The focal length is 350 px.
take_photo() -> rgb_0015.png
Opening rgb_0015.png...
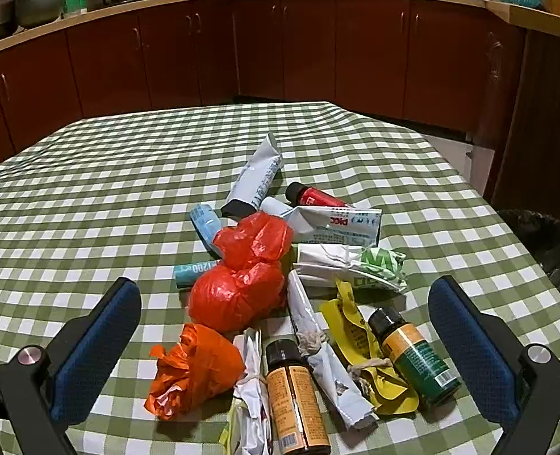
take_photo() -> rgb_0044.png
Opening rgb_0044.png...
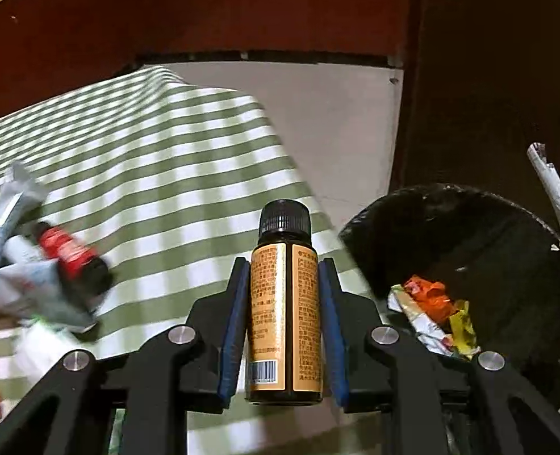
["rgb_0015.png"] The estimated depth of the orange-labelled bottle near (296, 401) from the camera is 16 centimeters.
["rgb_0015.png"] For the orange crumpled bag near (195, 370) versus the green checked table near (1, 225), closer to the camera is the orange crumpled bag.
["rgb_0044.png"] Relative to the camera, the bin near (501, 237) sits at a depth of 29 centimeters.
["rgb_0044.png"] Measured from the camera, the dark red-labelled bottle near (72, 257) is 17 centimeters away.
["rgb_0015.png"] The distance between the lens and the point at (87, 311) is 23 centimeters.
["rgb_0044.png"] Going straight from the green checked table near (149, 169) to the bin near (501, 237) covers 32 centimeters.
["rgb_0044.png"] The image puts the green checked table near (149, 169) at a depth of 24 centimeters.
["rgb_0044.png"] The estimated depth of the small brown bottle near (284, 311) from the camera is 10 centimeters.
